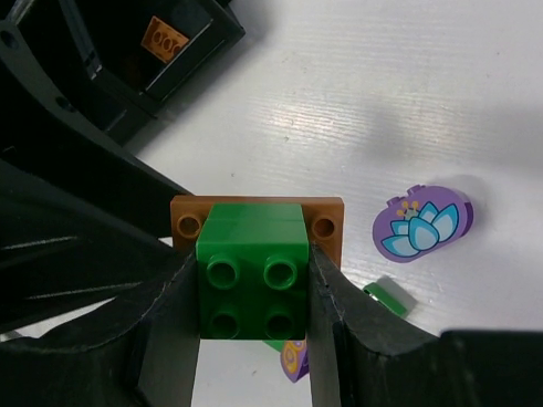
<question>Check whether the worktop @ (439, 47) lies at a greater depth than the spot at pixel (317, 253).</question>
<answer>yes</answer>
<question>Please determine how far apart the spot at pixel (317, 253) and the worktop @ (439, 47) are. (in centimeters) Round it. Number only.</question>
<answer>23</answer>
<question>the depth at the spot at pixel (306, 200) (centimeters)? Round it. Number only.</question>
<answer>16</answer>
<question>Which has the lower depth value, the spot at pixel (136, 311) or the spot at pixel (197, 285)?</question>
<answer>spot at pixel (136, 311)</answer>
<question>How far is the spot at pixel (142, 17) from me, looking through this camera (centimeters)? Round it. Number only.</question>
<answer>46</answer>
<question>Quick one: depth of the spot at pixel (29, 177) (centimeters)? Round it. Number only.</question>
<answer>14</answer>
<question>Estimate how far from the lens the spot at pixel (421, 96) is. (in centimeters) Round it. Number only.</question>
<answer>31</answer>
